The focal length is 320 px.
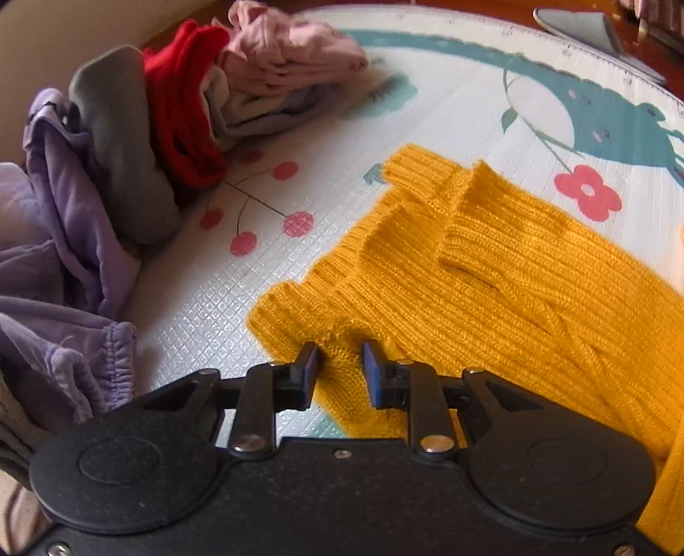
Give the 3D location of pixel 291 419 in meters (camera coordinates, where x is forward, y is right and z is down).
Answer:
(0.170, -0.031, 0.081)

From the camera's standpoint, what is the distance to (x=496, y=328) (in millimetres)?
153

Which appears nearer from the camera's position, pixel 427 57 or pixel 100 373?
pixel 100 373

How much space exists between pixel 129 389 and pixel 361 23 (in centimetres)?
63.2

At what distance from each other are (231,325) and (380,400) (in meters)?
0.141

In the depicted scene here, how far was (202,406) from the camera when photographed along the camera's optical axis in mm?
72

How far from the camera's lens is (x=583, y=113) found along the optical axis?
23.0 cm

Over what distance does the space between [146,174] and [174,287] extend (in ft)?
0.329

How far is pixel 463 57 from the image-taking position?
0.313m

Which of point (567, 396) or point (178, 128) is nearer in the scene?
point (567, 396)

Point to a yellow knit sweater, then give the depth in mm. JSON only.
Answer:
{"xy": [513, 294], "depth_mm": 154}

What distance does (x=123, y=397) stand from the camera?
17.7 cm

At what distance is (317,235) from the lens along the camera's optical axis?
22.9 centimetres

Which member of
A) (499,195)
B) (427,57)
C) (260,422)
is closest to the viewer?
(260,422)

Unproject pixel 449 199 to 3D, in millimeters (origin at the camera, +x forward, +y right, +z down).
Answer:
(185, 65, -50)

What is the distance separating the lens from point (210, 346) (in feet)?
0.674

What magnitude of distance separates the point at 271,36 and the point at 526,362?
1.117ft

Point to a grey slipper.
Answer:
(594, 30)

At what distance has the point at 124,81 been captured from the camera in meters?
0.169

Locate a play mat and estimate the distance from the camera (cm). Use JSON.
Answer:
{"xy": [449, 115], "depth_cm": 26.5}
